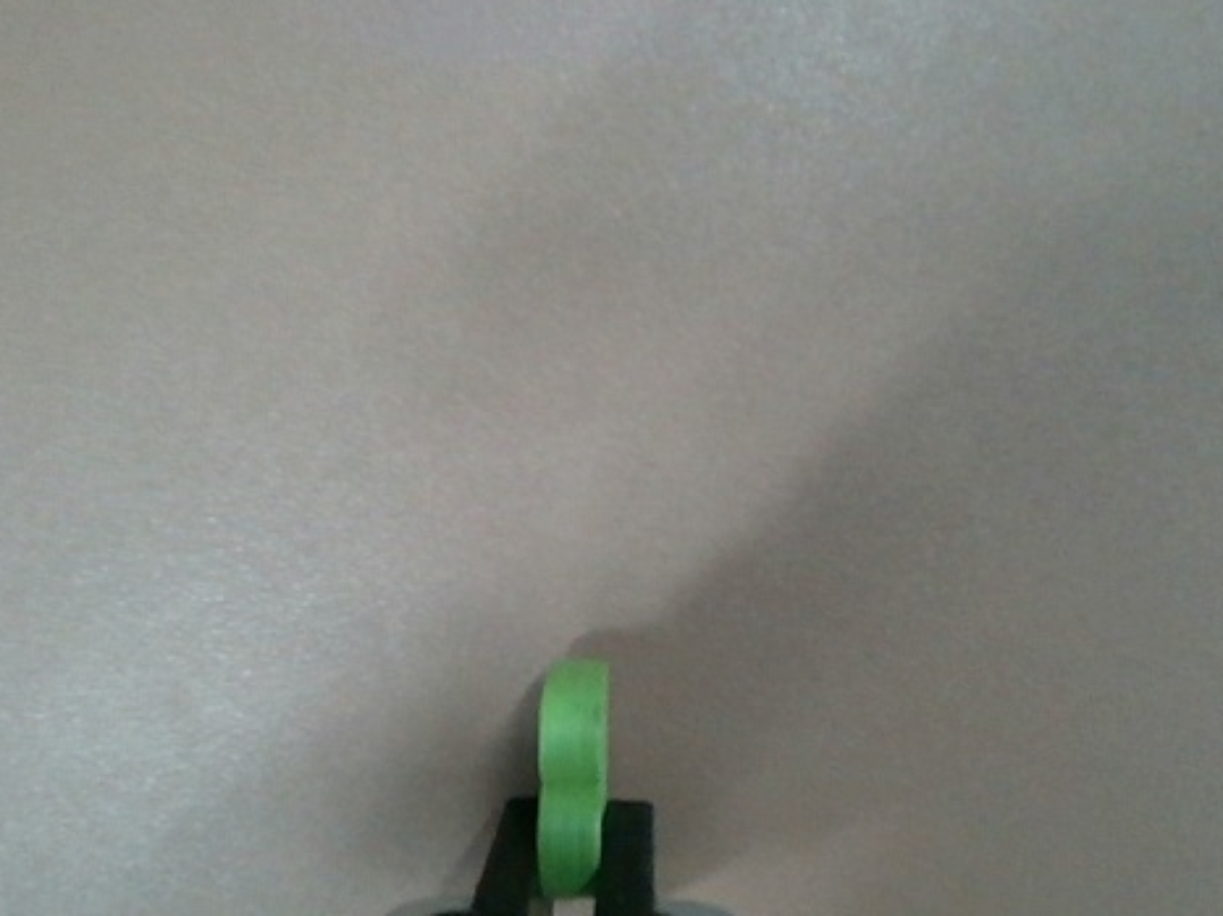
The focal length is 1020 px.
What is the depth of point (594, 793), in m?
0.14
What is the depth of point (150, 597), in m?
0.15
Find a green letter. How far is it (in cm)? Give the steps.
Pixel: (570, 772)
Opposite edges: (570, 899), (575, 663)
Size in pixels = √((575 - 570)² + (899 - 663)²) = 236 px
True size ≈ 3.3 cm
Distance = focal length · true size / size in pixels = 1020 · 3.3 / 236 = 14.3 cm
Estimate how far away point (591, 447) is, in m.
0.16
